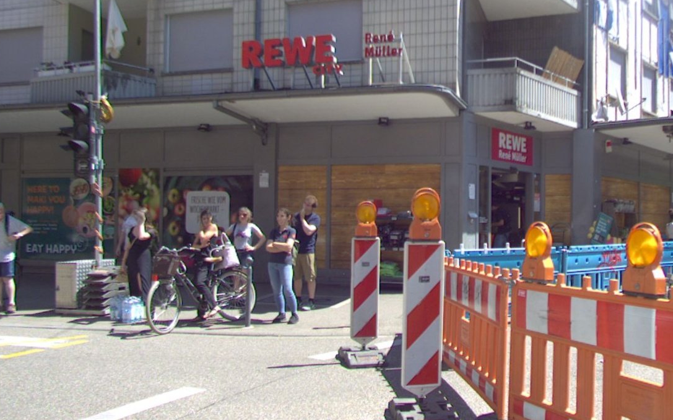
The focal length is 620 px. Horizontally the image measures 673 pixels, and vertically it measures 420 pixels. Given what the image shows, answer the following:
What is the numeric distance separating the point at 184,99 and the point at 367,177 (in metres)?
3.78

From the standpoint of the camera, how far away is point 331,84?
36.3ft

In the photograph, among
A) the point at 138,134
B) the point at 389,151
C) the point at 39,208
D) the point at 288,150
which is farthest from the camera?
the point at 39,208

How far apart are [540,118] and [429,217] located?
3183mm

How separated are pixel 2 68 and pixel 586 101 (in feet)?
45.7

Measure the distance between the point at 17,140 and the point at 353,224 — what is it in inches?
354

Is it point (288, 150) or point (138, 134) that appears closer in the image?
point (288, 150)

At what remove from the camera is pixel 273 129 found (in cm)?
1330

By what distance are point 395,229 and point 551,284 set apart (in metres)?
8.34

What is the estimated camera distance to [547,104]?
12188 millimetres

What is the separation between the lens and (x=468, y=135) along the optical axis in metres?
11.8

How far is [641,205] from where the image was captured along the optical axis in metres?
14.4

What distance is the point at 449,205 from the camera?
12.0 meters

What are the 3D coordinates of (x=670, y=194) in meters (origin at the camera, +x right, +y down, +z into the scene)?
(9.65, -0.43, 16.90)

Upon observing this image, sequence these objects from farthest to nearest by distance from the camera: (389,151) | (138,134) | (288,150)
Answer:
(138,134)
(288,150)
(389,151)

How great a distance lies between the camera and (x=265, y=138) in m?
13.4

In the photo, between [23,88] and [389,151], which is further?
[23,88]

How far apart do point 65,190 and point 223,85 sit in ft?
16.3

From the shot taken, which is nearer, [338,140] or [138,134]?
[338,140]

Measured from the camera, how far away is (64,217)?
1546 cm

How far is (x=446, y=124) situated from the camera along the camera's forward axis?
1201 cm

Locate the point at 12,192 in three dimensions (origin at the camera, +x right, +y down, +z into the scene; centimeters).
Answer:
(-784, -42, 1613)

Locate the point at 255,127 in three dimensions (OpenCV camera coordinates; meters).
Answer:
(-1.71, -1.74, 13.59)
